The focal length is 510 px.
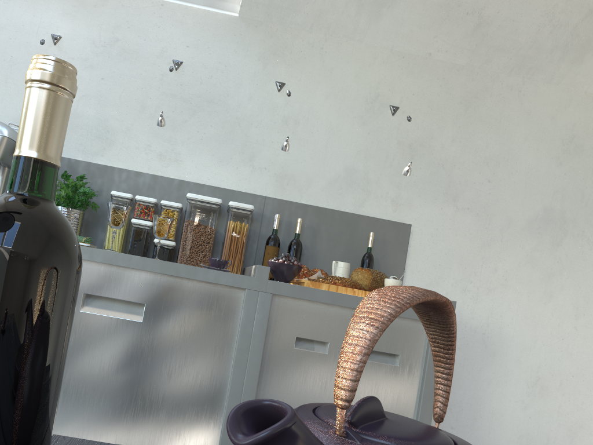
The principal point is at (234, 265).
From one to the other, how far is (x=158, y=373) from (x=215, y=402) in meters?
0.25

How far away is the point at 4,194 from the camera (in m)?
0.36

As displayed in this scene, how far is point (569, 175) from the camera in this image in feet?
8.83

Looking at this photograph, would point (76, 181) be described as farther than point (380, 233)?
No

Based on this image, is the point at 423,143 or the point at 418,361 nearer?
the point at 418,361

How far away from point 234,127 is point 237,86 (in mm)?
212

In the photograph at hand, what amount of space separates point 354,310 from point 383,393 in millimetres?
347

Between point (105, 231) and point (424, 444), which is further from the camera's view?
point (105, 231)

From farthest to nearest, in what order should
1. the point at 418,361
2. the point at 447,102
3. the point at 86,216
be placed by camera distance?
the point at 447,102 → the point at 86,216 → the point at 418,361

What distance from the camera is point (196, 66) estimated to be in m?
2.56

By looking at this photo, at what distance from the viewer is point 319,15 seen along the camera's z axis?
2549mm

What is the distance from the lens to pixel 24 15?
2499mm

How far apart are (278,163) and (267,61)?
20.6 inches

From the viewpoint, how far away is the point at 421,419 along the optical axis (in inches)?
79.2

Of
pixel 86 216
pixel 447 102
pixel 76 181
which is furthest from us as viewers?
pixel 447 102

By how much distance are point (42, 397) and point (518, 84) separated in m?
3.05

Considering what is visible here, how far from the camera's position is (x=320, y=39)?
2.61 metres

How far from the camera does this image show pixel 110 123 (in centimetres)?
252

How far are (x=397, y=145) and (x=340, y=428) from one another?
102 inches

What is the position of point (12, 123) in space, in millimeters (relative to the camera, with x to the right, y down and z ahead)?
(-970, -626, 2233)

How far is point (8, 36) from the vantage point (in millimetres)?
2489

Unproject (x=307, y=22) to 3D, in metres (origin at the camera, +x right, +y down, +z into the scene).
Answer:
(0.39, -1.24, 2.58)

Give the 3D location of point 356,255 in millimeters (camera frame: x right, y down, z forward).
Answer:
(625, -51, 2581)
